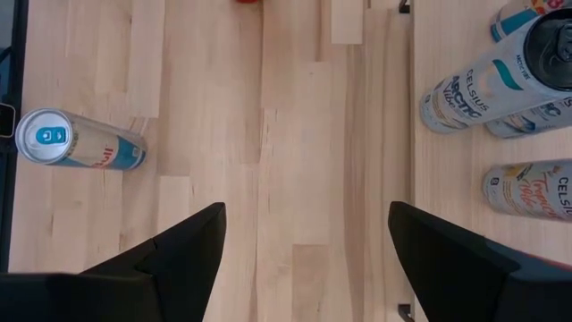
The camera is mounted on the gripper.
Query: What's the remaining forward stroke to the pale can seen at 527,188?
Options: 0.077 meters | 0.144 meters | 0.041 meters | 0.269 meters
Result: 0.144 meters
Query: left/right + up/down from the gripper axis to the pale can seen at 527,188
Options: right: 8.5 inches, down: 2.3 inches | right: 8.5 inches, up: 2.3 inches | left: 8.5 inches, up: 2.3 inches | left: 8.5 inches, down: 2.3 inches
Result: right: 8.5 inches, down: 2.3 inches
